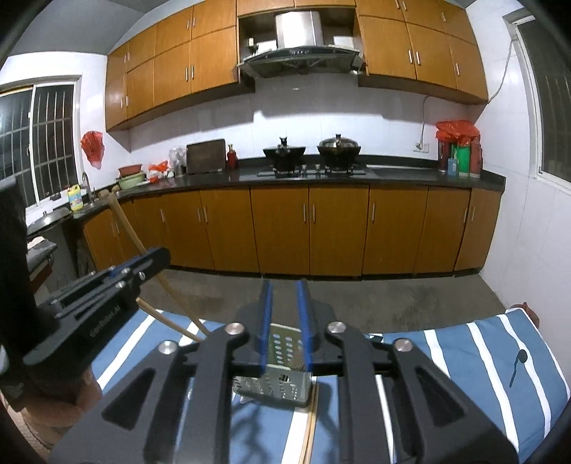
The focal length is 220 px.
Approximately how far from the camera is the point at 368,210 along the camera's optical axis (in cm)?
132.0

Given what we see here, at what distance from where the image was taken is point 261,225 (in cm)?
148.8

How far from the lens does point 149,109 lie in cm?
145.6

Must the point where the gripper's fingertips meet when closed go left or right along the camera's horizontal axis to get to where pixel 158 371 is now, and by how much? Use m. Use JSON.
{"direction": "left", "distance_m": 0.039}

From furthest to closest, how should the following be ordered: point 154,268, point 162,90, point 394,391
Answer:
point 162,90 → point 154,268 → point 394,391

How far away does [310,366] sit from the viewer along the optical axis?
0.206ft

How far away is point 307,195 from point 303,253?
1.375ft

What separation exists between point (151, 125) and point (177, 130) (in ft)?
1.336

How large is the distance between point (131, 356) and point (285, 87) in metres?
1.983

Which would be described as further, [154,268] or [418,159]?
[418,159]

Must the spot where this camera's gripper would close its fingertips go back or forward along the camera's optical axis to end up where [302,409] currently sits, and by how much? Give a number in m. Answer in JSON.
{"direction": "forward", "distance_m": 0.137}

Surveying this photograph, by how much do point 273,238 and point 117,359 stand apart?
1255 mm

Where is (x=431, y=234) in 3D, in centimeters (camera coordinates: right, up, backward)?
(103.9, -1.4, -129.3)

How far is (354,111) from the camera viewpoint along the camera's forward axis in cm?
156.5

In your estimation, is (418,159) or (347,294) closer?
(347,294)

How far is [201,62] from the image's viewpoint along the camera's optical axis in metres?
1.236

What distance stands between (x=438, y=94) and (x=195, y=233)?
236.1 cm

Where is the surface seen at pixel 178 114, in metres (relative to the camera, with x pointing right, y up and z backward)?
(-1.070, 1.194, -1.802)

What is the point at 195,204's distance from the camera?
1.509m

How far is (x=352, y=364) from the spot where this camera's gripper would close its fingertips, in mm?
76

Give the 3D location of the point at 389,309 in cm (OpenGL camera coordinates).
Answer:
(67.1, -49.3, -123.1)

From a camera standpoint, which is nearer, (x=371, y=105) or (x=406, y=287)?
(x=406, y=287)

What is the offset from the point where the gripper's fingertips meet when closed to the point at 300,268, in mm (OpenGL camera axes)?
(118, -224, -1453)

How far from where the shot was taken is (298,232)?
1.463 meters

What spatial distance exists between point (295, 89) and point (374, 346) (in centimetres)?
196.1

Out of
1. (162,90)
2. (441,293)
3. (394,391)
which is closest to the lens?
(394,391)

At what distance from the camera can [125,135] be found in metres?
1.903
